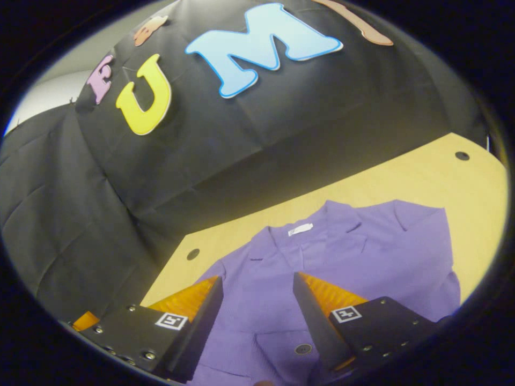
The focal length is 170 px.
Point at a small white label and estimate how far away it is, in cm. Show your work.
Location: (300, 229)
Opposite edges: (287, 233), (313, 224)
Size in the image = sqrt((313 - 287)^2 + (233 - 224)^2) = 28 px
Actual size: about 5.6 cm
Distance from the camera = focal length * actual size / size in the image = 170 * 5.6 / 28 = 34.0 cm
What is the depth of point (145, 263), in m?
0.962
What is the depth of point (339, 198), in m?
0.375
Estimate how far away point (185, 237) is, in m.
0.703
